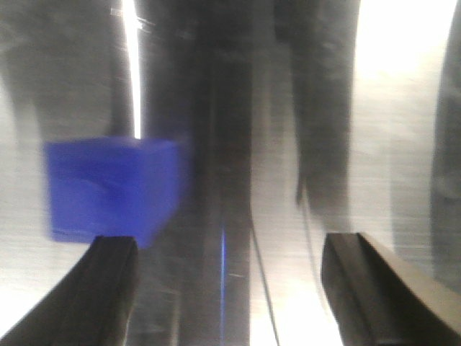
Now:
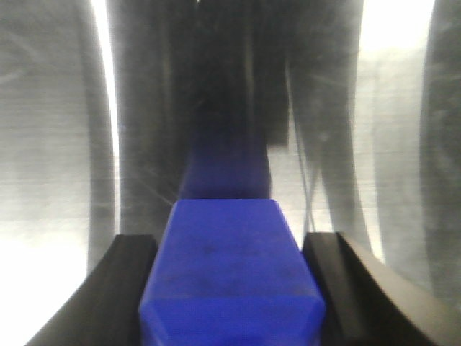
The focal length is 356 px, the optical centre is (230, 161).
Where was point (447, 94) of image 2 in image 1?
[291, 68]
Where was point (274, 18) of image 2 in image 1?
[171, 13]
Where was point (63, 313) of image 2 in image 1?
on the gripper
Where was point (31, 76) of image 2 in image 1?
[13, 46]
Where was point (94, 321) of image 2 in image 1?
on the gripper
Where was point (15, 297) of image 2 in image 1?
out of view
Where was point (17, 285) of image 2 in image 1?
out of view
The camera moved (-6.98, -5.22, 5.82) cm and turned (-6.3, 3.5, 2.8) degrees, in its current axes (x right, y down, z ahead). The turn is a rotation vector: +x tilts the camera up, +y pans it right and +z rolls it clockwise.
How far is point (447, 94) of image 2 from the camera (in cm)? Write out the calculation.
In image 1: (291, 68)
Lens distortion: small
Corrected for the turn = (291, 68) rotated by (6.3, -3.5, -2.8) degrees = (265, 23)
Shift in x = 265 − 447 = -182 px
Pixels from centre = 265 − 230 = 35 px
Depth = (focal length × move right − pixels from centre × move ahead) / shift = (356 × (-6.98) − 35 × 5.82) / (-182) = (-2484.88 − 203.7) / (-182) = -2688.58 / (-182) = 14.8 cm
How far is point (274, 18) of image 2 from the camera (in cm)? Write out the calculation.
In image 1: (171, 13)
Lens distortion: small
Corrected for the turn = (171, 13) rotated by (6.3, -3.5, -2.8) degrees = (136, -34)
Shift in x = 136 − 274 = -138 px
Pixels from centre = 136 − 230 = -94 px
Depth = (focal length × move right − pixels from centre × move ahead) / shift = (356 × (-6.98) − (-94) × 5.82) / (-138) = (-2484.88 − (-547.08)) / (-138) = -1937.8 / (-138) = 14.0 cm
